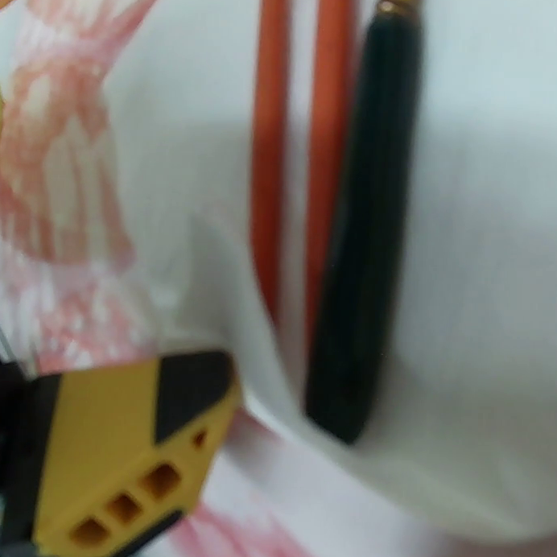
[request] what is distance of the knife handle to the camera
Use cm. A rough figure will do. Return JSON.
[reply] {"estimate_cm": 9}
